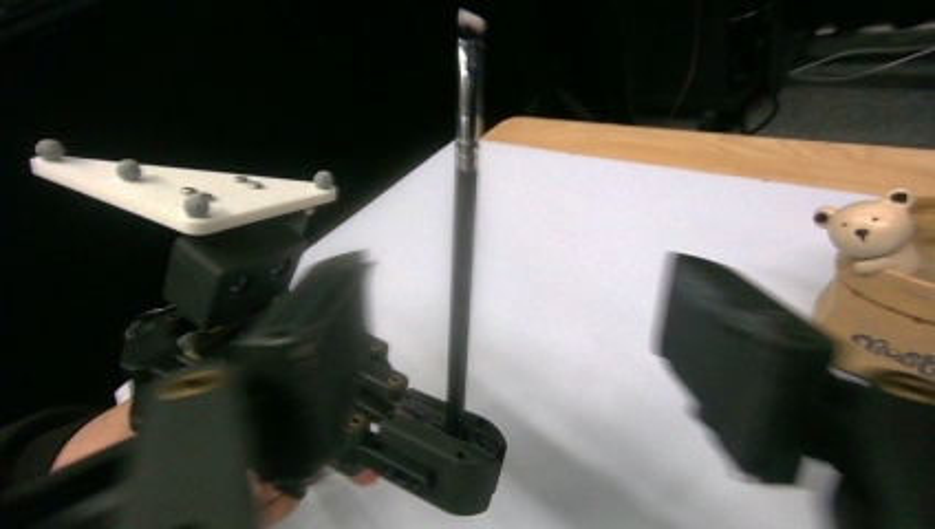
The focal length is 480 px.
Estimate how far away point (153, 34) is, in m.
0.88
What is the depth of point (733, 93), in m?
1.50
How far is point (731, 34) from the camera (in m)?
1.43
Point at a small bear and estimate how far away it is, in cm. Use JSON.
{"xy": [872, 228], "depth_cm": 20.0}
